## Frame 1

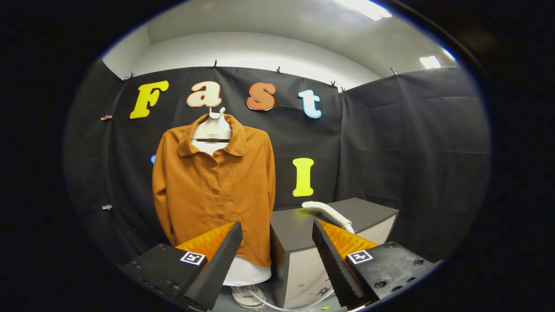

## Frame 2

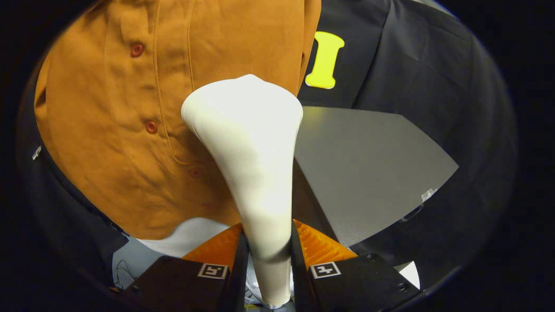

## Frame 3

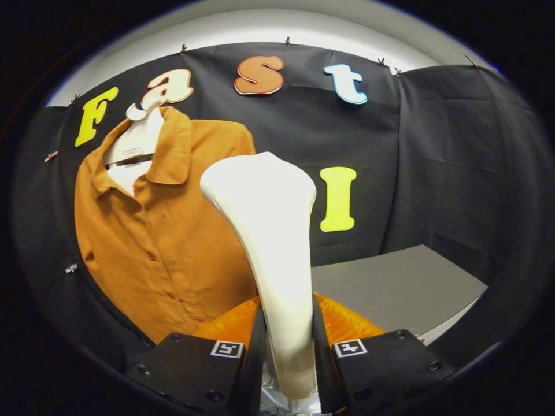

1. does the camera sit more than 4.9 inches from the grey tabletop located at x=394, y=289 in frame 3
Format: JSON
{"result": true}
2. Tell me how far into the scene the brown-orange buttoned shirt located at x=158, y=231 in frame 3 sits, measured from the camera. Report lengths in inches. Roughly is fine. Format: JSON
{"result_in": 10}
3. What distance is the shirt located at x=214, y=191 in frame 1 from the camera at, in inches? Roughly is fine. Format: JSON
{"result_in": 16}
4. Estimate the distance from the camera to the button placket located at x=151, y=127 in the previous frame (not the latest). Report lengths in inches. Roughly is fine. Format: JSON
{"result_in": 5}
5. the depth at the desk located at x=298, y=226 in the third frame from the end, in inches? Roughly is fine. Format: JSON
{"result_in": 17}
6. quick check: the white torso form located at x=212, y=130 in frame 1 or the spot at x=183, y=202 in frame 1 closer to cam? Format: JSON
{"result": "spot at x=183, y=202 in frame 1"}
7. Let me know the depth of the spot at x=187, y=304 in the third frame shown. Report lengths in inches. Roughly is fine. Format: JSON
{"result_in": 11}
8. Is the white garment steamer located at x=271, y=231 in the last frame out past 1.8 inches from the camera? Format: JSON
{"result": true}
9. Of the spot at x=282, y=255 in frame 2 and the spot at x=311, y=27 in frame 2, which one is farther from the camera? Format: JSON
{"result": "spot at x=311, y=27 in frame 2"}
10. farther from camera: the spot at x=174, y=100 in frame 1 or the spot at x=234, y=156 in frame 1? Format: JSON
{"result": "spot at x=174, y=100 in frame 1"}
